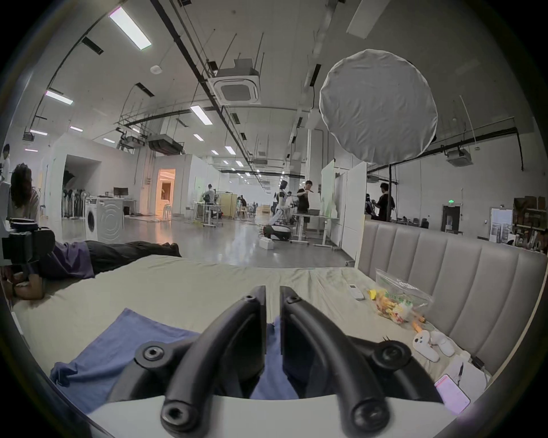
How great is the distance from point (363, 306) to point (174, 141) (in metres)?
7.885

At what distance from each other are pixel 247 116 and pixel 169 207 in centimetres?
509.8

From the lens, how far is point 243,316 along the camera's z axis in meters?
0.073

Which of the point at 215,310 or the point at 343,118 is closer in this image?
the point at 215,310

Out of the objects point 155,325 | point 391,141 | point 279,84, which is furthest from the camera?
point 279,84

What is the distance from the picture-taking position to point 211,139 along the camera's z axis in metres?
6.927

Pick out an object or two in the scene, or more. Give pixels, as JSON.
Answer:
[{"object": "white toy", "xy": [425, 346]}, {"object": "phone", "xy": [452, 392]}]

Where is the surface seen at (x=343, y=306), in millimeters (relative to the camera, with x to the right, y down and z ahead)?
(293, 368, 581)

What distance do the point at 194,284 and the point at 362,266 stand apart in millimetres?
1004

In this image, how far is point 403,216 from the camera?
6288 mm

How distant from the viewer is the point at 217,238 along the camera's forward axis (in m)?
3.821

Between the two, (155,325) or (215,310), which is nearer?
(155,325)

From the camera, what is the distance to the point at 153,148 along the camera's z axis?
5.338 metres

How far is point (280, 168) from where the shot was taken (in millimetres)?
7744

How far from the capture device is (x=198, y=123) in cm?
594.1

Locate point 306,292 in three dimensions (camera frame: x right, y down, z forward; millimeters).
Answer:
(154, 349, 713)

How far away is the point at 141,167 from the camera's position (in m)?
5.440

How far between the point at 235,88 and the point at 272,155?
5.329 meters
